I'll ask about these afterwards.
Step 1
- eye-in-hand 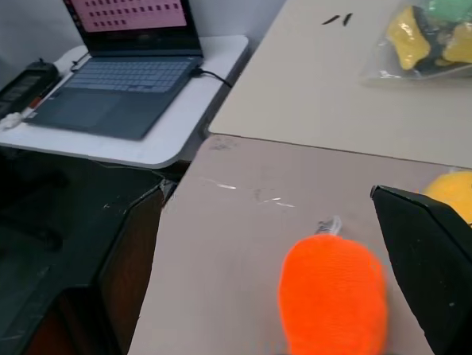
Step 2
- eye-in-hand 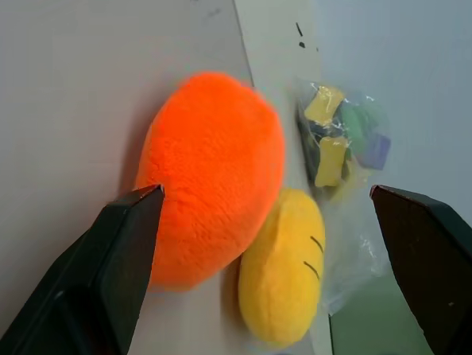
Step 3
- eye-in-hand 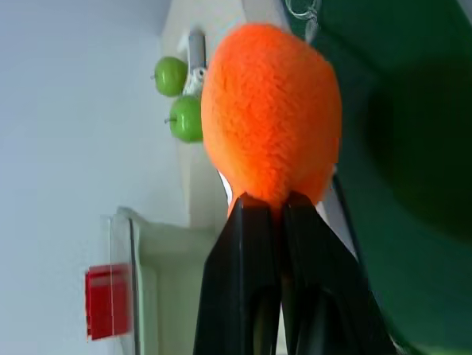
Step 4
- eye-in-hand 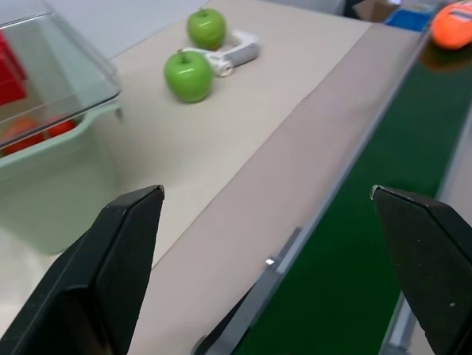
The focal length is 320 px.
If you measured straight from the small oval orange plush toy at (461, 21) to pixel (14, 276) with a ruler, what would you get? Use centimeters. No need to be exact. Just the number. 65
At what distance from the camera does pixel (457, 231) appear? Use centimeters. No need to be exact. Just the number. 7
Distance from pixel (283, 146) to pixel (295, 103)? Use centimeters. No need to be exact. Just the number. 10
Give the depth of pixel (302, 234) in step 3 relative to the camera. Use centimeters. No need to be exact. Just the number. 7
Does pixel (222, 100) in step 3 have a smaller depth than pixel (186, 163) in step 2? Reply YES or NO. YES
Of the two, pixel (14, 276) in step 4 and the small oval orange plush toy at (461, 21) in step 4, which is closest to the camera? pixel (14, 276) in step 4
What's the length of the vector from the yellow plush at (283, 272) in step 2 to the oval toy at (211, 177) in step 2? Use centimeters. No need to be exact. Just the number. 9
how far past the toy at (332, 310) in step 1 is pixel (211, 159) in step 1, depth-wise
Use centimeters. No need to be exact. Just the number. 17
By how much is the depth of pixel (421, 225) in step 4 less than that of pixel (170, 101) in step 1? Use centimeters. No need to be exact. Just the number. 57
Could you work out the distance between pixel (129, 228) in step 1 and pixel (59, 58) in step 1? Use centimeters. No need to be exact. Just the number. 106
